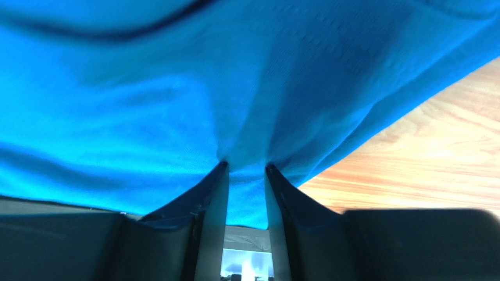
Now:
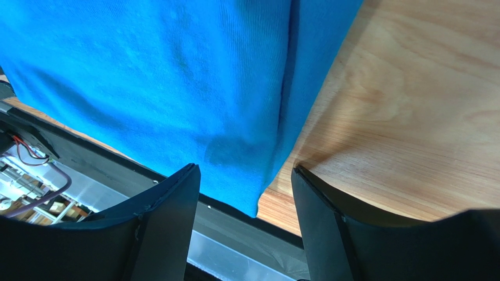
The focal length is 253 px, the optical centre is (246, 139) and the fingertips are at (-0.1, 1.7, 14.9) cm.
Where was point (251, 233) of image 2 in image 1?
[233, 231]
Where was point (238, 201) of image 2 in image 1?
[256, 222]
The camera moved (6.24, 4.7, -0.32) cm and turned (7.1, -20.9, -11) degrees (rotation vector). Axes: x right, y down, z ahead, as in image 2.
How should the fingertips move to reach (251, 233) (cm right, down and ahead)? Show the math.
In image 1: (233, 231)
Lens distortion: small
Without the rotation = (233, 231) rotated by (-7.1, 20.9, 11) degrees = (307, 277)
Shift in x = 307 − 251 = 56 px
Pixels from centre = 307 − 246 = 61 px
Depth = (focal length × move right − pixels from centre × move ahead) ÷ shift = (253 × 6.24 − 61 × (-0.32)) ÷ 56 = (1578.72 − (-19.52)) ÷ 56 = 1598.24 ÷ 56 = 28.5 cm
Right of the camera = (x − centre x) × depth ÷ focal length = (251 − 246) × 28.5 ÷ 253 = 0.6 cm
Down from the camera = (y − centre y) × depth ÷ focal length = (233 − 139) × 28.5 ÷ 253 = 10.6 cm
From the fingertips = (right, down, depth) − fingertips = (0.6, 10.6, 28.5) − (-0.1, 1.7, 14.9) = (0.7, 8.9, 13.6) cm
Between the fingers? no
